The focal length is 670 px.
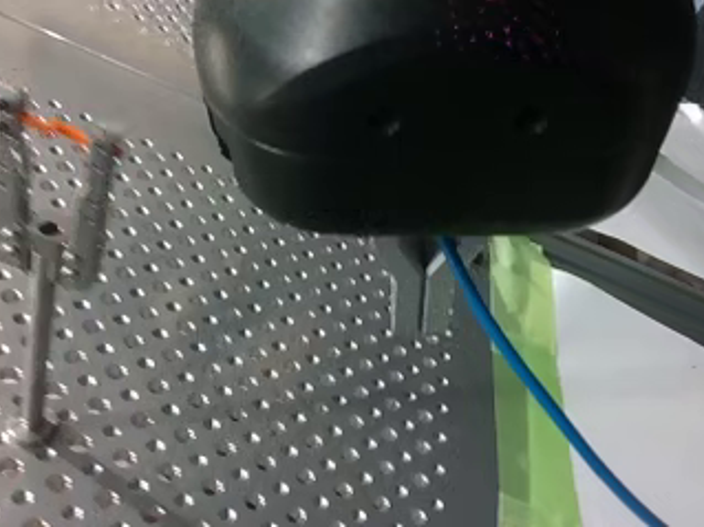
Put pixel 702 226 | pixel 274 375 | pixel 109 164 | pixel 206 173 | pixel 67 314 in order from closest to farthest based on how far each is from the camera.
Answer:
1. pixel 109 164
2. pixel 67 314
3. pixel 274 375
4. pixel 206 173
5. pixel 702 226

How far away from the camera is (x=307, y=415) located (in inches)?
13.63

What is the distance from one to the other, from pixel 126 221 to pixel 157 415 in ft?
0.414

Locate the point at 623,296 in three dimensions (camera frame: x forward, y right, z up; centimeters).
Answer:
(54.3, 22.2, -2.7)

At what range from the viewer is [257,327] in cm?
37.3

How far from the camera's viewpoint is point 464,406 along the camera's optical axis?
0.390 m

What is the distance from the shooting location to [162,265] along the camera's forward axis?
1.239ft

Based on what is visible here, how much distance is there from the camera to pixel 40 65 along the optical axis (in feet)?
1.490

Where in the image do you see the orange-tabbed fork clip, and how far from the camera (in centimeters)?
(43, 232), 21.0 centimeters

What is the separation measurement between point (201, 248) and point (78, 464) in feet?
0.484

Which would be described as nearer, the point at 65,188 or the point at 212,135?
the point at 65,188

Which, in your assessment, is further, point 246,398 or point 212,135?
point 212,135

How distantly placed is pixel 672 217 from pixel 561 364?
0.306 meters

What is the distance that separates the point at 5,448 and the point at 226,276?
147 millimetres

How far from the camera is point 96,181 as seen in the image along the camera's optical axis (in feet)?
0.628

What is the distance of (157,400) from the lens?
32.1 centimetres

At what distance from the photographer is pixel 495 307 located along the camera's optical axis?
463mm

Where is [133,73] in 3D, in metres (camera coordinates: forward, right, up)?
(0.486, -0.155, 0.134)
